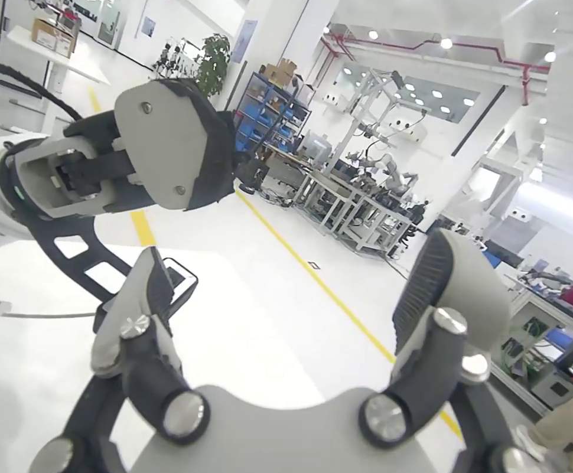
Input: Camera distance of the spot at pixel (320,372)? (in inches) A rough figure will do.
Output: Maybe 63 in.
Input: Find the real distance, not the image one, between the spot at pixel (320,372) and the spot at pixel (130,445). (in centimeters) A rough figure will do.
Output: Around 146 cm, point to point.
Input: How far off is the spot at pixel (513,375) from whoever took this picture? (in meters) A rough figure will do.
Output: Estimated at 2.57 m.
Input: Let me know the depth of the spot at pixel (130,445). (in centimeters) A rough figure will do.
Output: Looks like 30 cm.
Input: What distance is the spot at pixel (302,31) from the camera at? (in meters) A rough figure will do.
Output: Estimated at 4.56 m.
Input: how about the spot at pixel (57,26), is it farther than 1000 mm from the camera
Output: Yes
